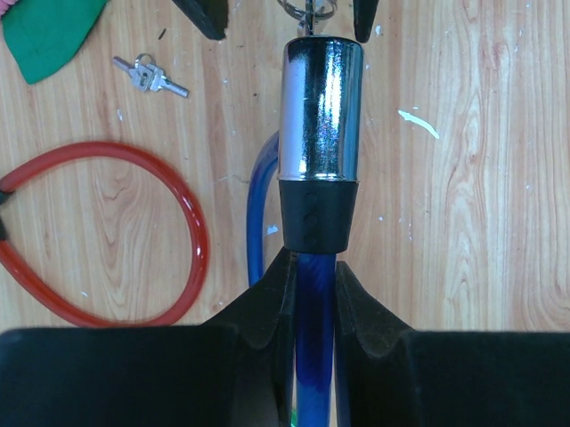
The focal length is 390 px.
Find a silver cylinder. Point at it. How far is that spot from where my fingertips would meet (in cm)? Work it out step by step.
Where the fingertips would meet: at (320, 265), depth ≈ 14.9 cm
Silver cylinder: at (321, 73), depth ≈ 10.1 cm
Forward = object depth - fingertip depth = 10.1 - 14.9 = -4.8 cm
Right of the fingertips ≈ 0.1 cm
Down from the fingertips ≈ -5.6 cm
Straight-line distance = √(forward² + right² + down²) = √((-4.8)² + 0.1² + (-5.6)²) = 7.4 cm
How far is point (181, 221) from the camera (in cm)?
31.9
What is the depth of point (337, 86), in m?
0.102
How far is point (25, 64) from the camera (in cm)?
32.4
